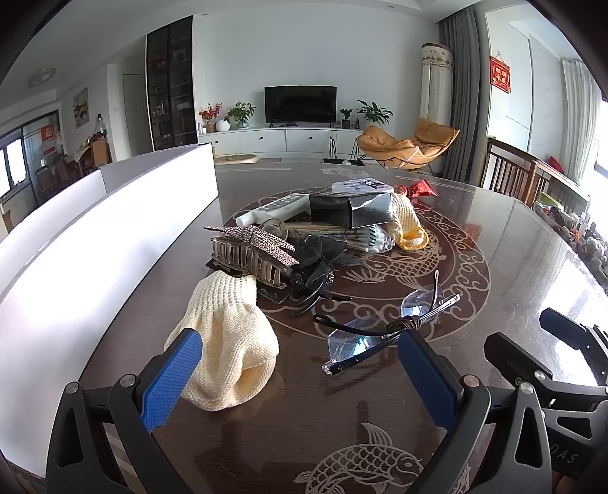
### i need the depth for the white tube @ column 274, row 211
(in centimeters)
It's 28.9 centimeters away.

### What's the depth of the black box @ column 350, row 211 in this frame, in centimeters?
It's roughly 23.1 centimeters from the lens.

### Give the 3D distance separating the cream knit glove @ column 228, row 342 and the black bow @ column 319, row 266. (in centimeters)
About 10.6 centimeters.

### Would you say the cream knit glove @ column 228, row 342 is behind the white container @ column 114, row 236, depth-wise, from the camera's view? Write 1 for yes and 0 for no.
0

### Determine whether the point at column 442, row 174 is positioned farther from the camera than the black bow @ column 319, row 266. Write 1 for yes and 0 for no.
1

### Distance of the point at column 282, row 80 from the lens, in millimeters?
Close to 2621 millimeters.

